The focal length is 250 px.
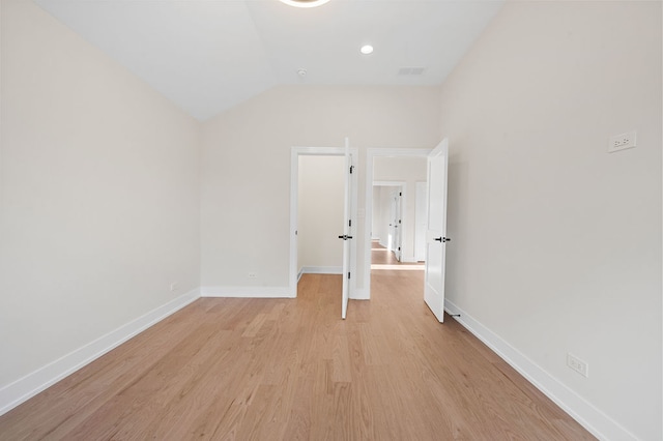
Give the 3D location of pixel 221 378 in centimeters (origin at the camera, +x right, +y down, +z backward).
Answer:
(-82, 117, -184)

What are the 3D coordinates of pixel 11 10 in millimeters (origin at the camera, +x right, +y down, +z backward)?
(-1936, -1270, -1509)

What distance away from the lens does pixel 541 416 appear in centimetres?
152

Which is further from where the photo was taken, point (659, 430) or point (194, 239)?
point (194, 239)

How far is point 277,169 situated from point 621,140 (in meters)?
3.25

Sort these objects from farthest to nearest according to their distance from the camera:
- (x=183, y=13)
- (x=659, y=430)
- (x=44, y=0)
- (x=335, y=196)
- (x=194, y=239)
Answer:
(x=335, y=196)
(x=194, y=239)
(x=183, y=13)
(x=44, y=0)
(x=659, y=430)

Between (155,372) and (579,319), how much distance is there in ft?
9.64

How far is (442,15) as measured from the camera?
2.32m

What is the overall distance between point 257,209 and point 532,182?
3116 mm

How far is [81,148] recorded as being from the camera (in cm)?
194

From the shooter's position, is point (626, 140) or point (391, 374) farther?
point (391, 374)

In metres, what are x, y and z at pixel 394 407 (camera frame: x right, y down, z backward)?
(0.40, 1.19, -1.58)

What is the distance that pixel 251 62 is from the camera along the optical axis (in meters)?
2.92

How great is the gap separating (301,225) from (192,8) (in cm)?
352

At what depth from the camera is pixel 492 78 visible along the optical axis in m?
2.39

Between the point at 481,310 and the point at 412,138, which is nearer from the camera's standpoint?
the point at 481,310

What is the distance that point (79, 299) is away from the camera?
1945mm

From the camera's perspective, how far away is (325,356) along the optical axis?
2.14 metres

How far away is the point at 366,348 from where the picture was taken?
2.29 meters

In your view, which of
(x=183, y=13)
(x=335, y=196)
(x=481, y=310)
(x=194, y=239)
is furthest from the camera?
(x=335, y=196)

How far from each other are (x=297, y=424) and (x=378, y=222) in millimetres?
10908

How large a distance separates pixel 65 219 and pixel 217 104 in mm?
2207

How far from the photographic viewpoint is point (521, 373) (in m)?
1.92
